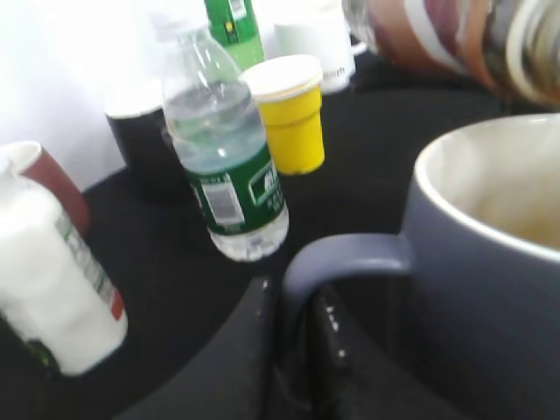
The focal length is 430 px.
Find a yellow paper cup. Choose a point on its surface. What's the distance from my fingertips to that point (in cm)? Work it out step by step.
Where the fingertips would meet: pixel (289, 322), depth ~ 12.0 cm
Yellow paper cup: pixel (283, 83), depth ~ 34.6 cm
Ahead = object depth - fingertip depth = 34.6 - 12.0 = 22.6 cm
Right of the fingertips ~ 0.0 cm
Down from the fingertips ~ -12.5 cm
Distance = sqrt(ahead**2 + right**2 + down**2) = sqrt(22.6**2 + 0.0**2 + (-12.5)**2) = 25.8 cm
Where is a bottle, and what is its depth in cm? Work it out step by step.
Pixel: (213, 117)
Edges: (173, 143), (258, 113)
Apparent size = sqrt((258 - 173)**2 + (143 - 113)**2) = 90 px
Real size ~ 5.6 cm
Depth = focal length * real size / apparent size = 430 * 5.6 / 90 = 26.8 cm
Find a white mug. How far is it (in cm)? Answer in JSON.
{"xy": [316, 31], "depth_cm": 47.9}
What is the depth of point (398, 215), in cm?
30.4
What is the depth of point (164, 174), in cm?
37.2
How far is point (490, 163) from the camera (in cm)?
11.5
